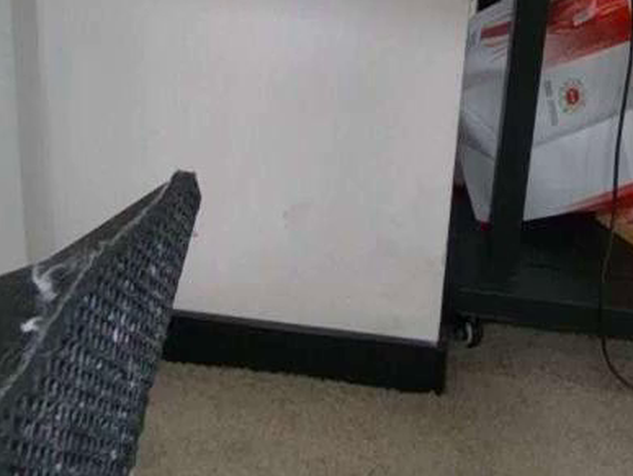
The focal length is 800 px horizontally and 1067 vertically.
Prompt: depth from camera for point 517,100
Response: In this image, the depth of point 517,100 is roughly 36.0 inches.

Prompt: Can you estimate how far point 316,416 is from point 355,90?
Response: In the real scene, point 355,90 and point 316,416 are separated by 10.7 inches, point to point.

Prompt: How far off is point 411,108 from whoever took this picture?
Response: The depth at point 411,108 is 32.4 inches.

Prompt: Work out how far point 367,26 is from the camera's viewpoint.
Response: Point 367,26 lies at roughly 31.5 inches from the camera.

Prompt: How far away from the viewer does point 455,131 sit?
Response: Point 455,131 sits 32.4 inches from the camera.

Prompt: Now find how far point 455,131 is from point 411,108.
Response: distance from point 411,108 to point 455,131 is roughly 2.0 inches

